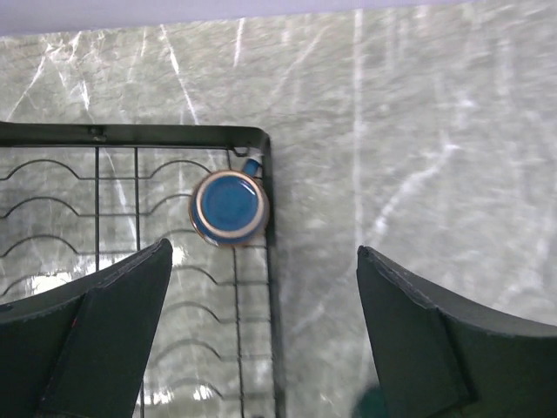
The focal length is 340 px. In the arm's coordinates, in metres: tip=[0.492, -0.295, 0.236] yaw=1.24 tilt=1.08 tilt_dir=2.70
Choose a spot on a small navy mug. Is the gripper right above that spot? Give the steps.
Small navy mug: at (229, 202)
Where the gripper would land: (230, 265)
Error right in the image: about -0.010 m
Error up in the image: about 0.044 m
Image right, in the arm's axes = (cos(yaw), sin(yaw)) = (cos(1.24), sin(1.24)) = (0.325, 0.946)
Image up, in the arm's axes = (-sin(yaw), cos(yaw)) = (-0.946, 0.325)
Move = error right * image right + error up * image up = -0.010 * (0.325, 0.946) + 0.044 * (-0.946, 0.325) = (-0.045, 0.005) m
Target = tip + move = (0.492, -0.295) + (-0.045, 0.005) = (0.447, -0.290) m
Distance to move = sqrt((-0.045)^2 + 0.005^2) = 0.045 m
Lined up (within 0.02 m)? 0.045 >= 0.02, so no
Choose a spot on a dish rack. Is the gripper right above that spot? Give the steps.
Dish rack: at (91, 192)
Where the gripper would land: (230, 265)
Error right in the image: about -0.144 m
Error up in the image: about 0.070 m
Image right, in the arm's axes = (cos(yaw), sin(yaw)) = (cos(1.24), sin(1.24)) = (0.325, 0.946)
Image up, in the arm's axes = (-sin(yaw), cos(yaw)) = (-0.946, 0.325)
Move = error right * image right + error up * image up = -0.144 * (0.325, 0.946) + 0.070 * (-0.946, 0.325) = (-0.113, -0.113) m
Target = tip + move = (0.492, -0.295) + (-0.113, -0.113) = (0.379, -0.408) m
Distance to move = sqrt((-0.113)^2 + (-0.113)^2) = 0.160 m
Lined up (within 0.02 m)? 0.160 >= 0.02, so no
